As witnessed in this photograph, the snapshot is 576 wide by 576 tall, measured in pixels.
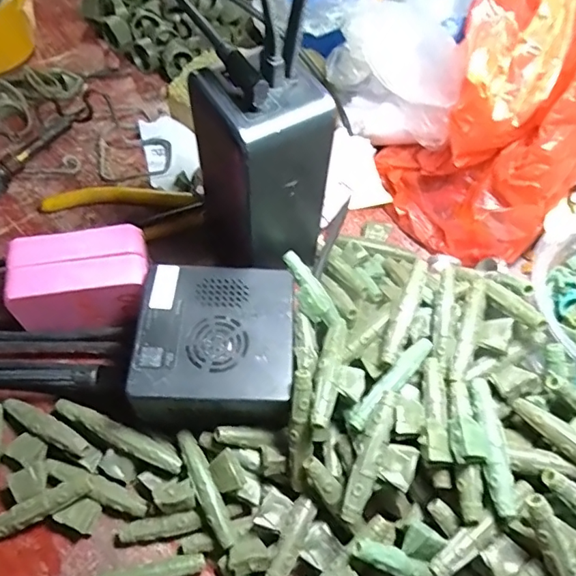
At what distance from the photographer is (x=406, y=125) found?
343mm

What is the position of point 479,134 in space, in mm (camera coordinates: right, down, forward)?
(90, -72, 239)

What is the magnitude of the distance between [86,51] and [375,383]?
0.391 meters

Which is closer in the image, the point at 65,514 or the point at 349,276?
the point at 65,514

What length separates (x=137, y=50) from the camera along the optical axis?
42.9 centimetres

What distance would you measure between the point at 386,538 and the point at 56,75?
1.324 feet

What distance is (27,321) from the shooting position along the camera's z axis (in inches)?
10.75

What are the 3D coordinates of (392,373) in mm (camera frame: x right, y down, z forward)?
(49, 40, 238)

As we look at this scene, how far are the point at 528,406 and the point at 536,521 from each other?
5.1 cm

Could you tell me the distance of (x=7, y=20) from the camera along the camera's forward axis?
401 mm

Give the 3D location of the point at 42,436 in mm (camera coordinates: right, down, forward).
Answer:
(-121, 73, 251)

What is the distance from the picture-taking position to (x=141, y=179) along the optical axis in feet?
1.177

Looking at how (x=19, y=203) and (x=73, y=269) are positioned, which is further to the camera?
(x=19, y=203)

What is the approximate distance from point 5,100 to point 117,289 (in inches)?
8.73

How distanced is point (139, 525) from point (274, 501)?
0.209 feet

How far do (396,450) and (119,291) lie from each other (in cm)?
15.9

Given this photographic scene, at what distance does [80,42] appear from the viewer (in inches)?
17.88

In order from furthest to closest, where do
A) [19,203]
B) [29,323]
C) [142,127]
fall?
[142,127], [19,203], [29,323]

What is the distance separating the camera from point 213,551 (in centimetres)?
23.2

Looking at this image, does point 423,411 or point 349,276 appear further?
point 349,276

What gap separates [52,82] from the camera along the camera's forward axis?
407 mm

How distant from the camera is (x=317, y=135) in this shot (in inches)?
8.81

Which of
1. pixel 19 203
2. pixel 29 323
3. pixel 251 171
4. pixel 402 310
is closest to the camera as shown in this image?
pixel 251 171
